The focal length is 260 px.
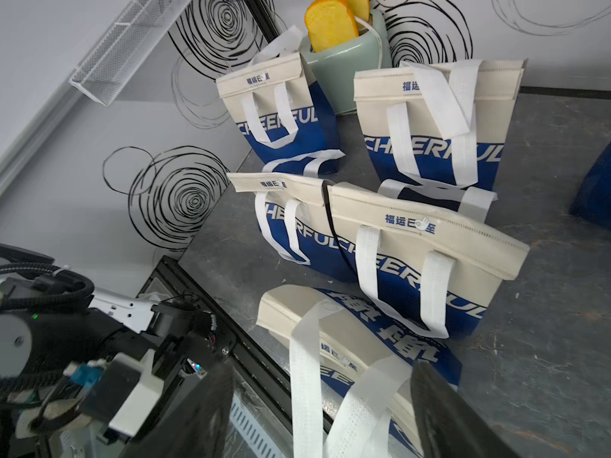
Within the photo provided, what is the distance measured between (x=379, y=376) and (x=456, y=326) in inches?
6.87

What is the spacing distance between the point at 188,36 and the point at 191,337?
0.725 meters

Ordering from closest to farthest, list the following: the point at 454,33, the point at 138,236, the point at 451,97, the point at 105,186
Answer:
the point at 451,97 < the point at 454,33 < the point at 105,186 < the point at 138,236

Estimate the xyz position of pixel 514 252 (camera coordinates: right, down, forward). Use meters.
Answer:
(0.162, 0.017, 0.188)

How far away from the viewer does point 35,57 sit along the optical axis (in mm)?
520

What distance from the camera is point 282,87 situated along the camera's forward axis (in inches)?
18.67

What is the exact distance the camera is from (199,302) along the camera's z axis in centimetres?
68.6

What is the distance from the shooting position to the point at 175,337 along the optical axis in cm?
29.8

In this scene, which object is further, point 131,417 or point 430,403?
point 131,417

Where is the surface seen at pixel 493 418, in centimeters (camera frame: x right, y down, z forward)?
(26.8, 25.1, 34.7)

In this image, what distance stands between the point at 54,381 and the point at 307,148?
0.502m

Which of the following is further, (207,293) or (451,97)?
(207,293)

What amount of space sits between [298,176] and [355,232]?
10.0 centimetres

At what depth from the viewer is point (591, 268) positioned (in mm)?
355

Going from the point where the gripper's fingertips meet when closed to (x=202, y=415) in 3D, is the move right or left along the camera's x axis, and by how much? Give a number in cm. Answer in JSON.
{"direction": "left", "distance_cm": 3.5}

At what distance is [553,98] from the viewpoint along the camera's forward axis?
18.48 inches

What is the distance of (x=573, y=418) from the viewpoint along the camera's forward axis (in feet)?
1.021

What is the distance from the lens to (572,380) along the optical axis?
0.324m

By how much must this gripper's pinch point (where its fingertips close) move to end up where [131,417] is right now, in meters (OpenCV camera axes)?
(-0.132, 0.077, 0.099)

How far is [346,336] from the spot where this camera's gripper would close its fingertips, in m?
0.152

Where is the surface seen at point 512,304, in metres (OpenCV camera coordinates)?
(0.328, 0.112, 0.384)

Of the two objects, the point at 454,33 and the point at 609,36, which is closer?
the point at 609,36

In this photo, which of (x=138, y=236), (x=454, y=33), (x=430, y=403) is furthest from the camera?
(x=138, y=236)

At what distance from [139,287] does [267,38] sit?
0.832 metres

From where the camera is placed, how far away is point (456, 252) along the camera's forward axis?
227 millimetres

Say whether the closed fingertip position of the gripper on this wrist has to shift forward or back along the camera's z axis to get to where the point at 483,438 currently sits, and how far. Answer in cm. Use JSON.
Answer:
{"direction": "back", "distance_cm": 3.7}

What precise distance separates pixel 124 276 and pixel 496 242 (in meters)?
0.895
